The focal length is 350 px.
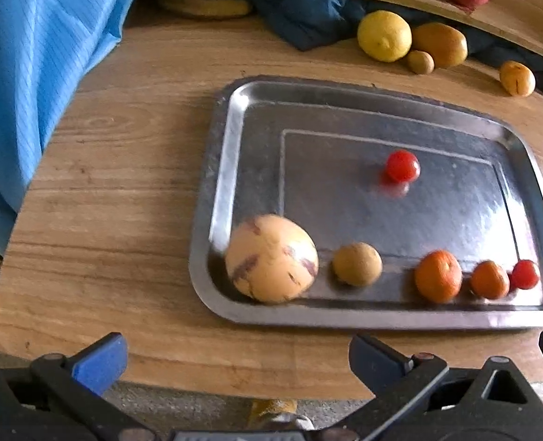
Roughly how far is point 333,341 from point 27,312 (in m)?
0.198

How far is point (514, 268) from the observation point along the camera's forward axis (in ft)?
0.687

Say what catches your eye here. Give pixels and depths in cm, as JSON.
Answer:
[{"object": "pale striped melon", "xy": [271, 257], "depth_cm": 17.1}, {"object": "metal tray", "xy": [230, 152], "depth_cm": 24.6}, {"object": "cherry tomato", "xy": [524, 275], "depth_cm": 20.0}, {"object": "small brown fruit", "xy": [357, 264], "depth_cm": 19.5}]

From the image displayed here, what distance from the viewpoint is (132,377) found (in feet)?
0.566

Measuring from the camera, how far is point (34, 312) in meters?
0.183

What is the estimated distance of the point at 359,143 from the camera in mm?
263

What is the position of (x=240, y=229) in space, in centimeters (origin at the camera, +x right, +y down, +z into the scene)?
(-1.7, 0.5, 18.3)

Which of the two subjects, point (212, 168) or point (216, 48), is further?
point (216, 48)

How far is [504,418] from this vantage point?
0.177ft

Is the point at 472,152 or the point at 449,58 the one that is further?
the point at 449,58

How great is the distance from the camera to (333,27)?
31.8cm

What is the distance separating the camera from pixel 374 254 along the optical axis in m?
0.198

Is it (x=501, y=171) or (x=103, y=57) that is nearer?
(x=501, y=171)

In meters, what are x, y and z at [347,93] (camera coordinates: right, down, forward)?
(0.065, -0.106, 0.273)

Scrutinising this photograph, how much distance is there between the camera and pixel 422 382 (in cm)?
7.6

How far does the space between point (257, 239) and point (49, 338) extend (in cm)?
14.6

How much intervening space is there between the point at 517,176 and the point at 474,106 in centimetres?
8.7

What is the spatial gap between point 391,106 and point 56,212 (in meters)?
0.282
